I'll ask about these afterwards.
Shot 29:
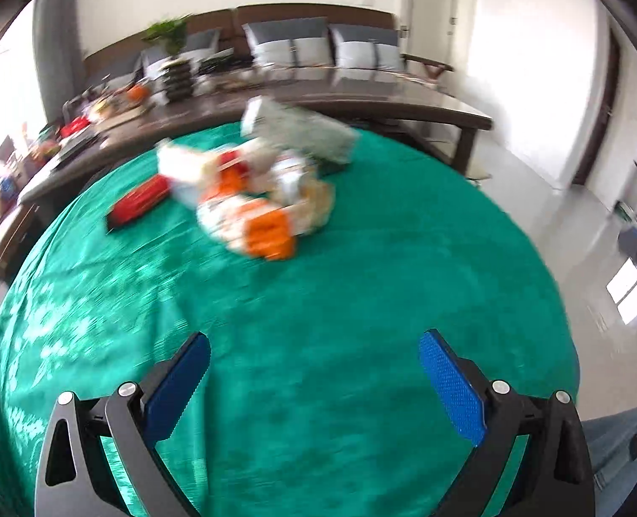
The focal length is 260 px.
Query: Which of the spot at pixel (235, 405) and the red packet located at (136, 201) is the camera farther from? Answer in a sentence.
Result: Of the pair the spot at pixel (235, 405) and the red packet located at (136, 201), the one farther out is the red packet located at (136, 201).
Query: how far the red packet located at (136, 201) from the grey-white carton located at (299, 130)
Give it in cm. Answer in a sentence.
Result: In the real scene, the red packet located at (136, 201) and the grey-white carton located at (299, 130) are separated by 19.3 centimeters, point to point.
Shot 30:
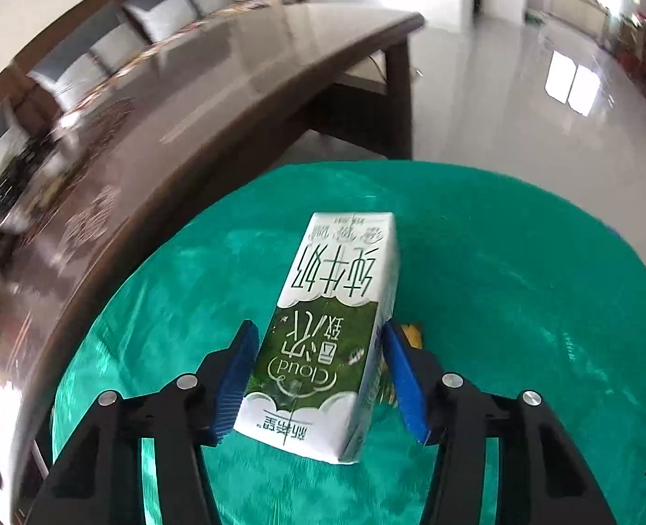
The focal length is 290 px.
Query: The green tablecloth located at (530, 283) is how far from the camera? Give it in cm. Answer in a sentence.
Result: Seen from the camera, the green tablecloth located at (530, 283) lies at a depth of 15.7 centimeters.
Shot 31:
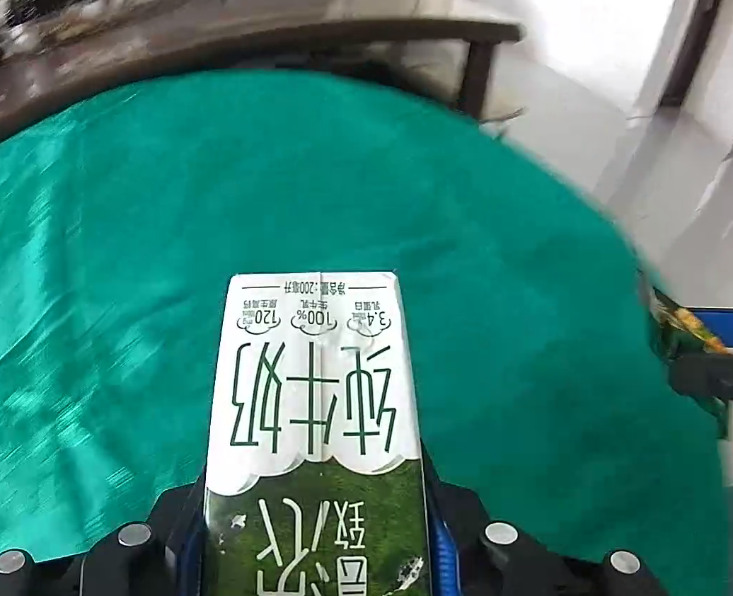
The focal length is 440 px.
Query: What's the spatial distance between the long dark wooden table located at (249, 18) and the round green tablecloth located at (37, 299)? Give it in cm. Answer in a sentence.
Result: From the long dark wooden table located at (249, 18) to the round green tablecloth located at (37, 299) it is 46.1 centimeters.
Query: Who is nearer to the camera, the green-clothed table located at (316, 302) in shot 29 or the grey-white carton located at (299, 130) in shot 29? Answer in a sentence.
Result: Between the grey-white carton located at (299, 130) in shot 29 and the green-clothed table located at (316, 302) in shot 29, the nearer to the camera turns out to be the green-clothed table.
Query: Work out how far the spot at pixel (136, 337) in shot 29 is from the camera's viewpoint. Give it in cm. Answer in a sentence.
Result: Measured from the camera, the spot at pixel (136, 337) in shot 29 is 14.7 centimeters away.
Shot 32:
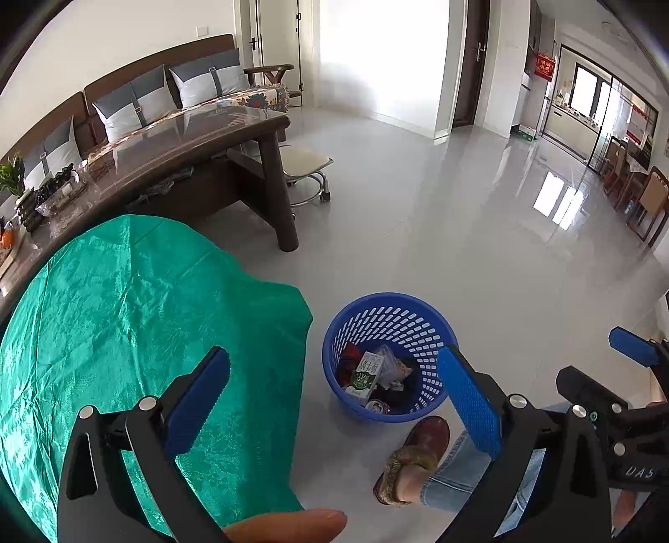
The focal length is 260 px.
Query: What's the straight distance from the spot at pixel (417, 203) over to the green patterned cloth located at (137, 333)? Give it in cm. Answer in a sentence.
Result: The Euclidean distance from the spot at pixel (417, 203) to the green patterned cloth located at (137, 333) measures 121.8 centimeters.
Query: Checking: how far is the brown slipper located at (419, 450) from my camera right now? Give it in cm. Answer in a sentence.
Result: The distance between the lens and the brown slipper located at (419, 450) is 43.2 centimeters.
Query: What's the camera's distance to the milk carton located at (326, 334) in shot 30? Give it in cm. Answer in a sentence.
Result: The picture puts the milk carton located at (326, 334) in shot 30 at a depth of 11.1 centimeters.
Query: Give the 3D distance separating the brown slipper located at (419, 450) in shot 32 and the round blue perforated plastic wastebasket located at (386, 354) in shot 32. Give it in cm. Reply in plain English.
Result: Straight-line distance, the brown slipper located at (419, 450) in shot 32 to the round blue perforated plastic wastebasket located at (386, 354) in shot 32: 24.7 centimeters.
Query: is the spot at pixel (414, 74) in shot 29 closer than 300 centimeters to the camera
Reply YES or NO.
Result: YES
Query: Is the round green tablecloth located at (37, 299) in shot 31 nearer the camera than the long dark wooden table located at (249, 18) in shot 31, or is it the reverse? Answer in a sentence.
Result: The round green tablecloth located at (37, 299) in shot 31 and the long dark wooden table located at (249, 18) in shot 31 differ in depth, and the closer of them is the round green tablecloth.
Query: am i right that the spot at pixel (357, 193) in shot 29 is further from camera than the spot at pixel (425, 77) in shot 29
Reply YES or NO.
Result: NO
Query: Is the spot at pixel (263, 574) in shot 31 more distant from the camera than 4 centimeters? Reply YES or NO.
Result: YES
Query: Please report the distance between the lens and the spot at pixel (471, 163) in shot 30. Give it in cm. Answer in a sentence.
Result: The picture puts the spot at pixel (471, 163) in shot 30 at a depth of 79.5 centimeters.
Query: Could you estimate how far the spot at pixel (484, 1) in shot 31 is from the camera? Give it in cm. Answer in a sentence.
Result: From where the picture was taken, the spot at pixel (484, 1) in shot 31 is about 224.5 centimeters away.
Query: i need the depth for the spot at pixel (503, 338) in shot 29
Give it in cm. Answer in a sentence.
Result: The spot at pixel (503, 338) in shot 29 is at a depth of 15.6 centimeters.
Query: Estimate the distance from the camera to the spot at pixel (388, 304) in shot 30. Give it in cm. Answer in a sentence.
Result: The picture puts the spot at pixel (388, 304) in shot 30 at a depth of 13.0 centimeters.
